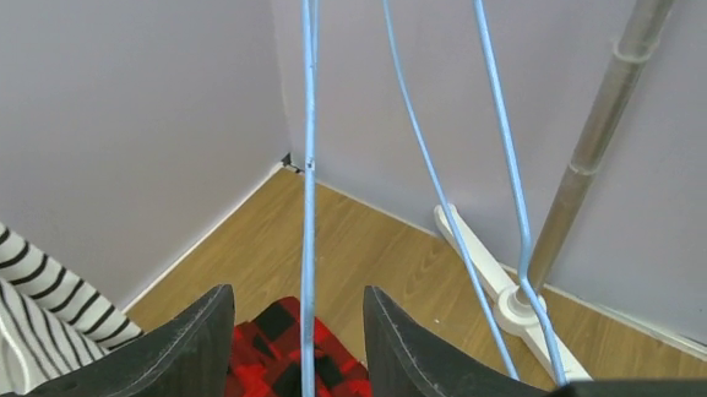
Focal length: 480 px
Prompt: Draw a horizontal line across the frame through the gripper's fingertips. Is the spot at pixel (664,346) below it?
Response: yes

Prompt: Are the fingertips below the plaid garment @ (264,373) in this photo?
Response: no

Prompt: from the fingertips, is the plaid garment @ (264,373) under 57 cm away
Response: yes

